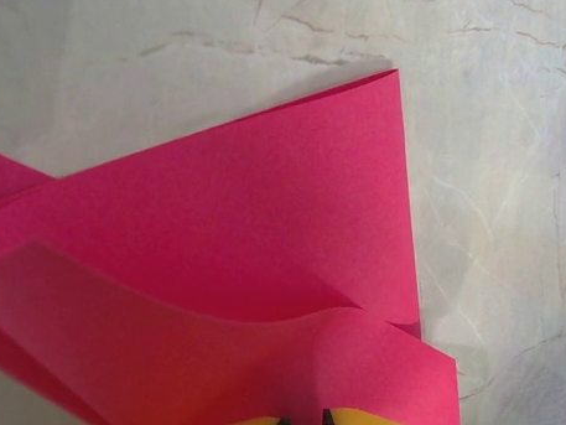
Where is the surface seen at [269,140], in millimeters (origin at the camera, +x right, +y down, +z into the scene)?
(-2, -10, 71)

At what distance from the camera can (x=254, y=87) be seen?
0.069 meters

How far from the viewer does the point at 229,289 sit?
73 millimetres

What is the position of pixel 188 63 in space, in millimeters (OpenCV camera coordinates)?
(-12, -19, 64)

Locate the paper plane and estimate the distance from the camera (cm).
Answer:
(216, 221), 7.0 cm

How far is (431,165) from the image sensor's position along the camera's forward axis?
0.309ft

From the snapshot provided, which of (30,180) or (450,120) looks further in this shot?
(450,120)

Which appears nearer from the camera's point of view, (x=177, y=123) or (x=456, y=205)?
(x=177, y=123)

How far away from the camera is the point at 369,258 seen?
0.089 metres

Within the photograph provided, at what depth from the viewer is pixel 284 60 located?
71 millimetres

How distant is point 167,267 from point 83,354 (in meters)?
0.016

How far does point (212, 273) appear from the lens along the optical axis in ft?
0.234

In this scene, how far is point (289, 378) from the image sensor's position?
3.33 inches

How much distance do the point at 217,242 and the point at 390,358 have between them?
0.165ft

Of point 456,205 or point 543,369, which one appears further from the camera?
point 543,369

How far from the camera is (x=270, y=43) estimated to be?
2.72 inches

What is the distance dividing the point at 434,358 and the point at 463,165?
0.044 meters

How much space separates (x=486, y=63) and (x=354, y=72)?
34mm
